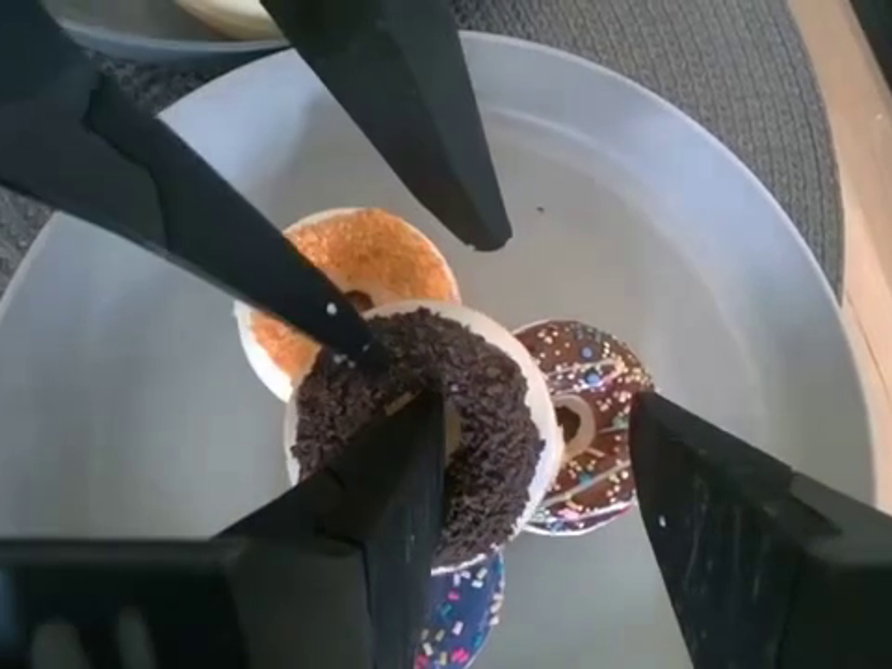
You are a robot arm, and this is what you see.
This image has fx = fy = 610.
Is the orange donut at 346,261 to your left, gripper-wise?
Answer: Yes
